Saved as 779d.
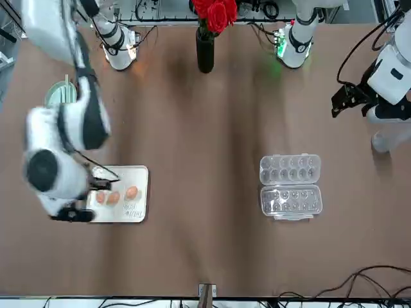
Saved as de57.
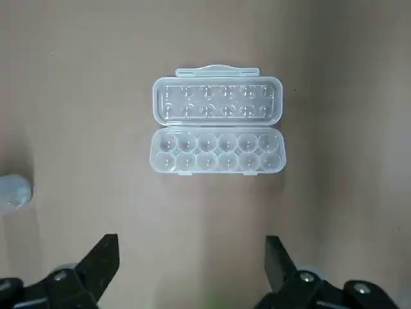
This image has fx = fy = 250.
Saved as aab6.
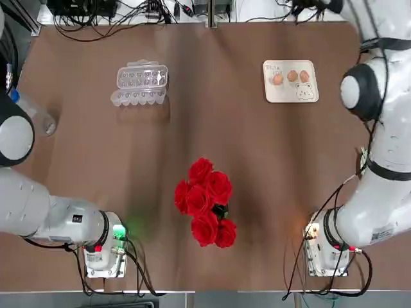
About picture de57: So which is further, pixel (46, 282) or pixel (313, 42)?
Pixel (313, 42) is the farther one.

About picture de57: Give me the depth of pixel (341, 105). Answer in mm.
Somewhere near 591 millimeters.

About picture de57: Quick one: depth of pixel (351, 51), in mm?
Around 574 millimeters.

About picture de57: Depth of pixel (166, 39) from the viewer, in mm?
581 millimeters, roughly.

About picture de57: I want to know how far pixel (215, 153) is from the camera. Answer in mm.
It's roughly 586 millimeters from the lens.

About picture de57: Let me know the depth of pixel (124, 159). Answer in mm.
622 millimeters or so.

